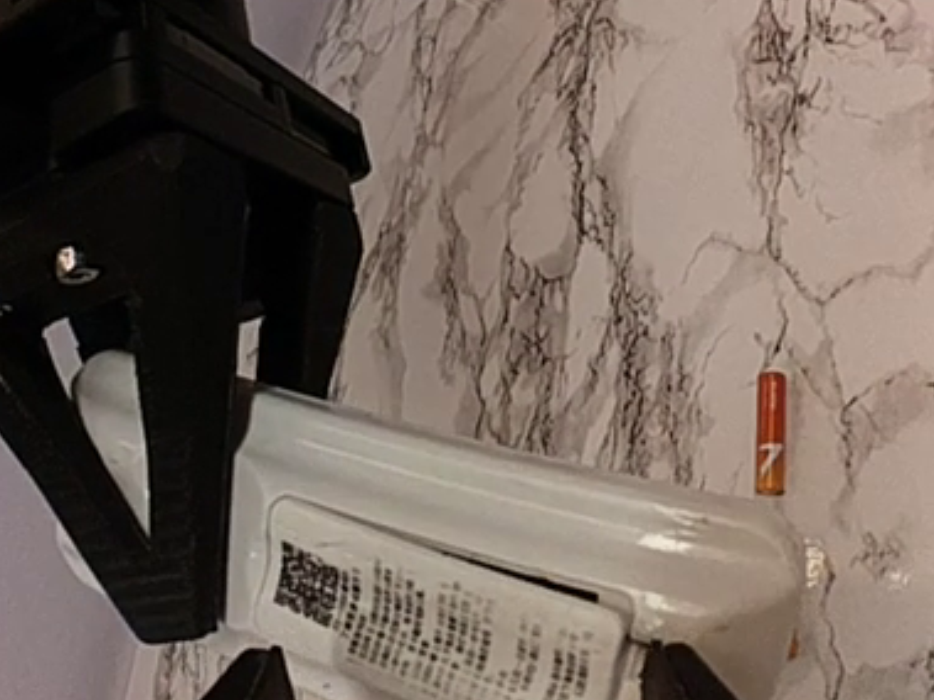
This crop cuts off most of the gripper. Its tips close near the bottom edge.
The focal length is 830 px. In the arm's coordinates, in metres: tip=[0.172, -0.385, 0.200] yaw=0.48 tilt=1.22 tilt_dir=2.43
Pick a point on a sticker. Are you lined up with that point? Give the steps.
Sticker: at (481, 647)
Spot straight below the gripper: (532, 695)
Error right in the image ~ -0.005 m
Error up in the image ~ 0.007 m
Image right, in the arm's axes = (cos(yaw), sin(yaw)) = (cos(0.48), sin(0.48)) = (0.887, 0.462)
Image up, in the arm's axes = (-sin(yaw), cos(yaw)) = (-0.462, 0.887)
Move = error right * image right + error up * image up = -0.005 * (0.887, 0.462) + 0.007 * (-0.462, 0.887) = (-0.008, 0.004) m
Target = tip + move = (0.172, -0.385) + (-0.008, 0.004) = (0.164, -0.381) m
Length of the move = sqrt((-0.008)**2 + 0.004**2) = 0.009 m
Lined up (within 0.02 m)? 0.009 < 0.02, so yes
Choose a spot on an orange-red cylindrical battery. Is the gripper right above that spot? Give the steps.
Orange-red cylindrical battery: at (772, 385)
Spot straight below the gripper: (532, 695)
Error right in the image ~ -0.028 m (measured parallel to the ground, though from here the point appears right of the landing spot)
Error up in the image ~ 0.116 m
Image right, in the arm's axes = (cos(yaw), sin(yaw)) = (cos(0.48), sin(0.48)) = (0.887, 0.462)
Image up, in the arm's axes = (-sin(yaw), cos(yaw)) = (-0.462, 0.887)
Move = error right * image right + error up * image up = -0.028 * (0.887, 0.462) + 0.116 * (-0.462, 0.887) = (-0.078, 0.090) m
Target = tip + move = (0.172, -0.385) + (-0.078, 0.090) = (0.094, -0.295) m
Length of the move = sqrt((-0.078)**2 + 0.090**2) = 0.119 m
Lined up (within 0.02 m)? 0.119 >= 0.02, so no
